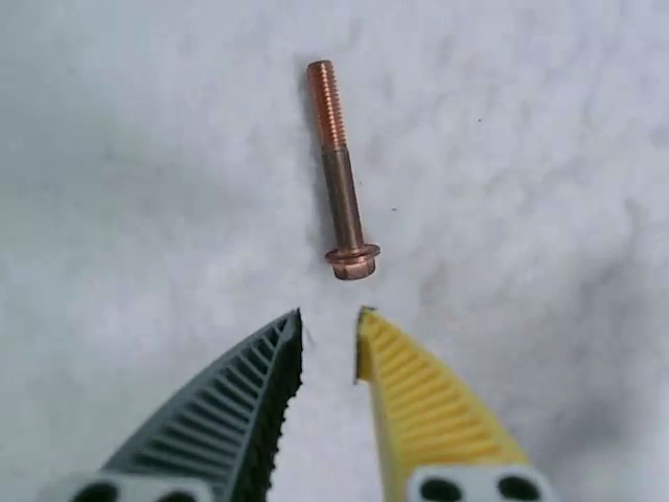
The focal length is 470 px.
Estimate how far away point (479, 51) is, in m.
0.162
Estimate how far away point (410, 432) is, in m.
0.088
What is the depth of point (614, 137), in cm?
17.2
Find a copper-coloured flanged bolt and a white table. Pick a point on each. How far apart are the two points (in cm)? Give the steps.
Copper-coloured flanged bolt: pixel (344, 168), depth ≈ 16.3 cm
White table: pixel (544, 157), depth ≈ 17.2 cm
Difference across the image ≈ 7.3 cm
Depth difference = 17.2 - 16.3 = 0.9 cm
Distance = √(difference across the image² + depth difference²) = √(7.3² + 0.9²) = 7.4 cm
